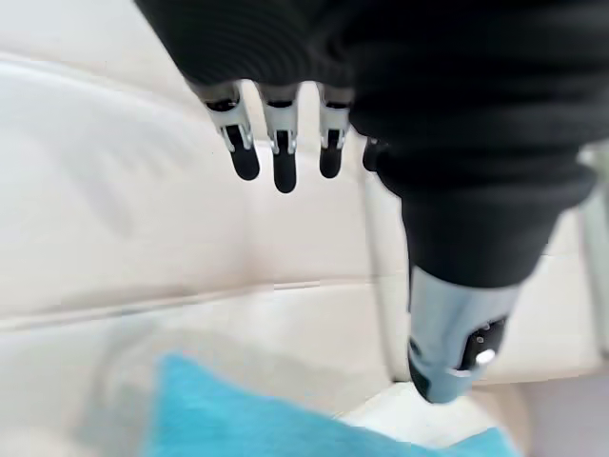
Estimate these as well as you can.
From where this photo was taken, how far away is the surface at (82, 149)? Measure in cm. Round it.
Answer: about 22 centimeters
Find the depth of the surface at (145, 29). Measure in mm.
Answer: about 273 millimeters
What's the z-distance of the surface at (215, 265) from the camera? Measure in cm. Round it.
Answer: about 29 centimeters
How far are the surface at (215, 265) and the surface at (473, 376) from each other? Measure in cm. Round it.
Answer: about 25 centimeters
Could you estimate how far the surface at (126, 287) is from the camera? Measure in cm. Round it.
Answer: about 22 centimeters
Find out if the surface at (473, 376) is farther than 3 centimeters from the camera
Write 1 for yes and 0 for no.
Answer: 1
